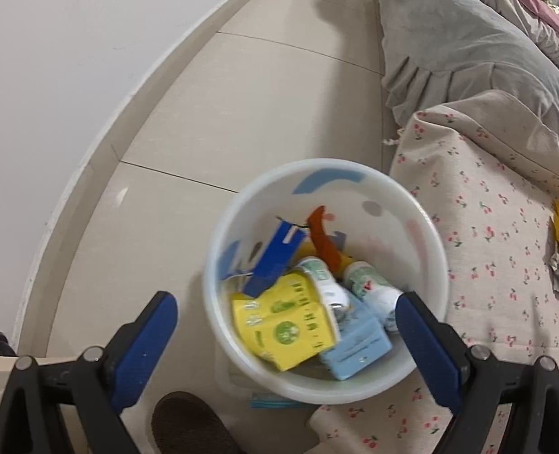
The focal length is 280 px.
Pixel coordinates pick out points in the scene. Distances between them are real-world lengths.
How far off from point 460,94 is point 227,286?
1.203 ft

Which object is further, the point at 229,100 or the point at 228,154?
the point at 229,100

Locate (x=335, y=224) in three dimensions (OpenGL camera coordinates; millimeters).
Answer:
(62, 3, -306)

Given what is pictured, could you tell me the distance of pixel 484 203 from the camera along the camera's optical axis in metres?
0.227

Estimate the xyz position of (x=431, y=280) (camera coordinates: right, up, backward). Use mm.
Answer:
(120, -43, -196)

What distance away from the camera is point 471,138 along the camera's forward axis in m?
0.254

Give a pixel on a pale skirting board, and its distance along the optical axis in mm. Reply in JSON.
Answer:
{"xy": [170, 70], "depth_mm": 596}

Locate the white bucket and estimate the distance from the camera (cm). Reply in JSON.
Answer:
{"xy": [429, 247], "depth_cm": 20.2}

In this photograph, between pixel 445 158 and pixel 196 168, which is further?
pixel 196 168

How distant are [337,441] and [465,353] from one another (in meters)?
0.206

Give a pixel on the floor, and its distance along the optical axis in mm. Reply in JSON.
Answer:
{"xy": [252, 107], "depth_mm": 634}

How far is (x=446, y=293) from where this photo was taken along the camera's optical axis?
183 mm

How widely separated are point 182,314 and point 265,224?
10.66 inches

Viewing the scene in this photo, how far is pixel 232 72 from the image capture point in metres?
0.676

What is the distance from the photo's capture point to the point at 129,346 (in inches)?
2.80

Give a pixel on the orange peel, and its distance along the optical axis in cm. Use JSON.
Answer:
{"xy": [324, 238], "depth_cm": 29.0}

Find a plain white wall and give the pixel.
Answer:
[48, 70]

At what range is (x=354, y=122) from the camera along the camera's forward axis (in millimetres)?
667

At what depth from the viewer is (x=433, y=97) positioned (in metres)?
0.369

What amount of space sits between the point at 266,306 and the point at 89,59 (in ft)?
1.555

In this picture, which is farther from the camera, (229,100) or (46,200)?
(229,100)

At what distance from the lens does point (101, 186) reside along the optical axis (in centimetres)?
48.2
